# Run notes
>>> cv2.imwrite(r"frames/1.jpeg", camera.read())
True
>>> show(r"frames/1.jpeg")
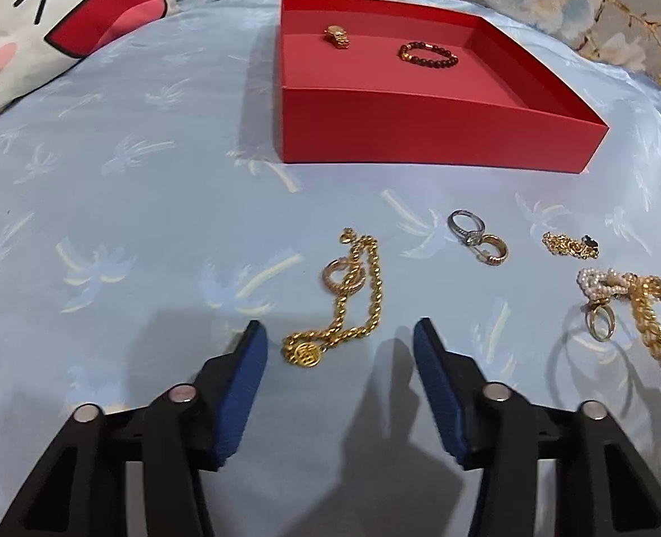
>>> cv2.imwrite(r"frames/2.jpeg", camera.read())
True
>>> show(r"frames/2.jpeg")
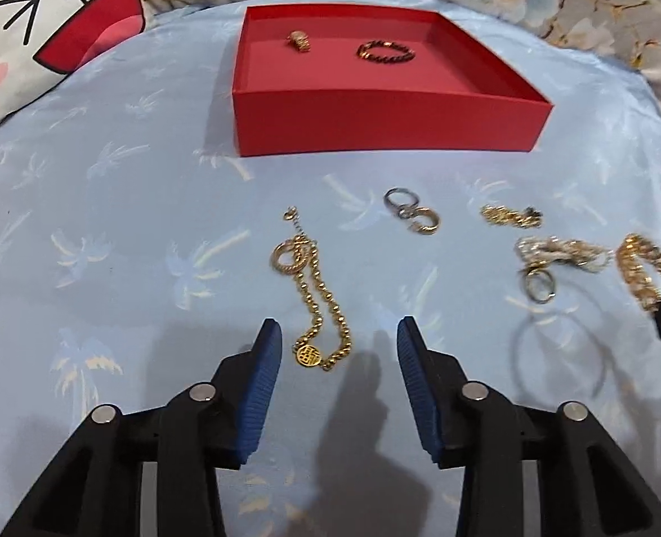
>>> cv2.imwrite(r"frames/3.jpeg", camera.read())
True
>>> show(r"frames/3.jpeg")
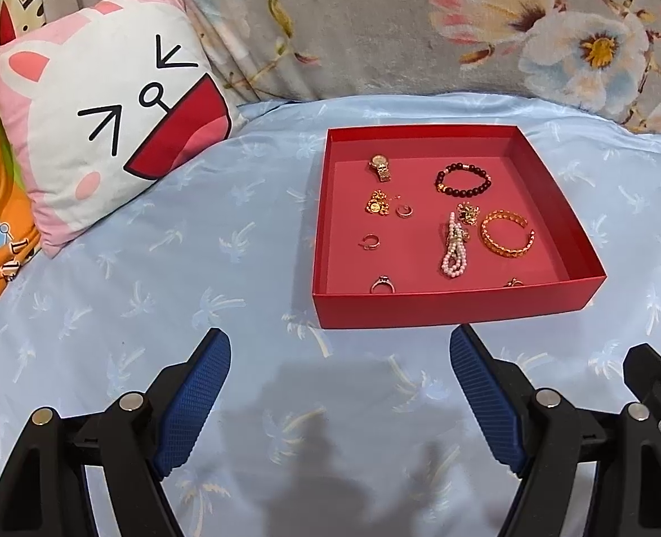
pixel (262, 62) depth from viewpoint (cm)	48.2
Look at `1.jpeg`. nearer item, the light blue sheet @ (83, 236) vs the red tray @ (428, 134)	light blue sheet
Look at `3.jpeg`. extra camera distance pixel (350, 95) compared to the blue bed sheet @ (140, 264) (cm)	16.1
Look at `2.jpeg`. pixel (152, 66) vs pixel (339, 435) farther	pixel (152, 66)
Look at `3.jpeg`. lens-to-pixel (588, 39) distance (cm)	30.2
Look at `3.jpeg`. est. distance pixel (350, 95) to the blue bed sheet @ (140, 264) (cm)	40.0
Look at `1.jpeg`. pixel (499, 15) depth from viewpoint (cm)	37.7
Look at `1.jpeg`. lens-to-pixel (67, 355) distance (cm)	11.2
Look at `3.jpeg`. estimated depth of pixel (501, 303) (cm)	24.1
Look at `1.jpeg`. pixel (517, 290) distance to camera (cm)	15.3
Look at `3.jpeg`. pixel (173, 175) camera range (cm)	43.9
